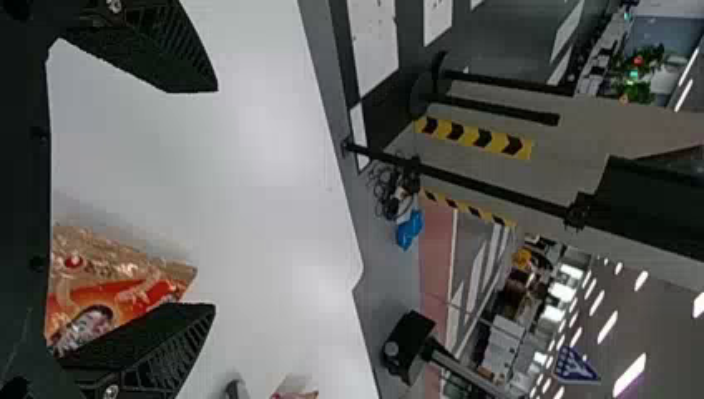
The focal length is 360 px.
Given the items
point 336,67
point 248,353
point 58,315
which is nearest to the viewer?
point 58,315

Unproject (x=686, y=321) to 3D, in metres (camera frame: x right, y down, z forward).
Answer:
(4.100, 1.520, 4.385)

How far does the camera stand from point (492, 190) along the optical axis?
1559mm

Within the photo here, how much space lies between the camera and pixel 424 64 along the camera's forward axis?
2.42 metres

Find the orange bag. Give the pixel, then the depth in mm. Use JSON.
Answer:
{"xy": [125, 281], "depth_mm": 378}

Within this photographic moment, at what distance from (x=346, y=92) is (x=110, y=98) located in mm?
1579

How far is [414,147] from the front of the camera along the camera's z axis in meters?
2.69

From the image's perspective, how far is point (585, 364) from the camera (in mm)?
4345

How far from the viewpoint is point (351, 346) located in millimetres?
1117

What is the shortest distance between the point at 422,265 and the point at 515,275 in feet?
27.38

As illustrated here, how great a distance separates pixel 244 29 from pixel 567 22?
23.850 feet

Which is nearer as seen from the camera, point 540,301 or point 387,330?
point 387,330

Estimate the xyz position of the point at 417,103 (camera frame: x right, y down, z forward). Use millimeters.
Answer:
(441, -634, 2431)

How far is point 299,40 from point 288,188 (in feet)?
0.72

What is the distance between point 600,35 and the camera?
892.9 centimetres

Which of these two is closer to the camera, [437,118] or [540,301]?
[437,118]

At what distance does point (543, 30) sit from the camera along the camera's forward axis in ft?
15.92

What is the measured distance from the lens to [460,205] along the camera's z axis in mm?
2759
